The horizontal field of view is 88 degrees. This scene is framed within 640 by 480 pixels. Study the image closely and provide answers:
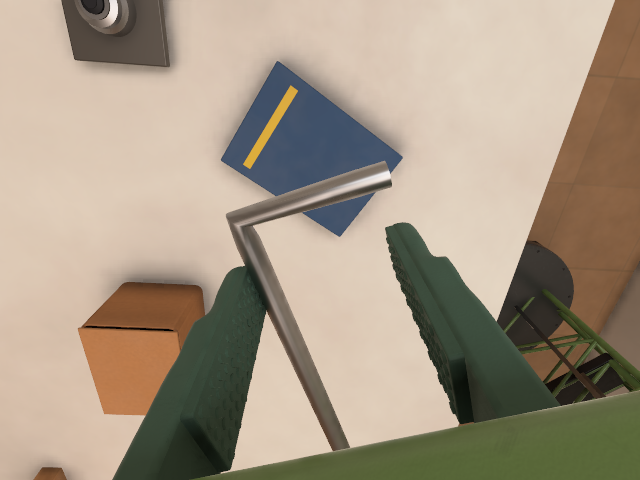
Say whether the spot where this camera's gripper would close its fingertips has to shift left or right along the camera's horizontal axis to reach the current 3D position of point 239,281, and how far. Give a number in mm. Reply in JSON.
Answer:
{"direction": "left", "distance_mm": 32}

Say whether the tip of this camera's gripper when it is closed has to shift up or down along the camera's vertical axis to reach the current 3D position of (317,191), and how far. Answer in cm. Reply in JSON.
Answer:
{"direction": "up", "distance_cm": 2.5}

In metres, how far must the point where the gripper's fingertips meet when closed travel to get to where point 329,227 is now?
0.290

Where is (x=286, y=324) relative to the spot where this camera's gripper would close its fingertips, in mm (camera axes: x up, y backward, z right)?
(-28, 4, -16)

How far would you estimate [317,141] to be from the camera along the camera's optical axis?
388 mm

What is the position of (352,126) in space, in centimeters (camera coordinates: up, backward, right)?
(13.2, -38.1, 3.8)

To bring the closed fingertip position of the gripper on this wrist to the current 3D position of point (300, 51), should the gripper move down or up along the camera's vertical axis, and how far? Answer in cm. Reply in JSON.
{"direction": "up", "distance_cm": 22.0}

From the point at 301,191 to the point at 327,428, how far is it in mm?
129

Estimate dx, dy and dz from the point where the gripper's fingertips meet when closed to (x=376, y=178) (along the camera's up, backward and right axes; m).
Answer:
(0.030, 0.031, 0.019)

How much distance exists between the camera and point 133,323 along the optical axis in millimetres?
409

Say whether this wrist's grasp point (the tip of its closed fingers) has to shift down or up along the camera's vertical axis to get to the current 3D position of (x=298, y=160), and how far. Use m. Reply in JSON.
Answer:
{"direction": "up", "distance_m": 0.104}

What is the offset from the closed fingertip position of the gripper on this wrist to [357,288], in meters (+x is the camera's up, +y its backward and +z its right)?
(-0.066, -0.359, 0.056)

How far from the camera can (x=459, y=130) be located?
408mm

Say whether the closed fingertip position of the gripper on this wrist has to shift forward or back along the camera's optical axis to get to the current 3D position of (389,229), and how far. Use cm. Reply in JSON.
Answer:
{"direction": "back", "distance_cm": 1.9}

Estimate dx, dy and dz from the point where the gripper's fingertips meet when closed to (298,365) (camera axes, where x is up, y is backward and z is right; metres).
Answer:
(-0.050, -0.006, -0.011)

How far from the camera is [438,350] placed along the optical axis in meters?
0.075

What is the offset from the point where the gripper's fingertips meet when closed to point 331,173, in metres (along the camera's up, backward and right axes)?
(0.090, -0.258, 0.013)

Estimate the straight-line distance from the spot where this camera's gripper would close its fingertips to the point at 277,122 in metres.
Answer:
0.276
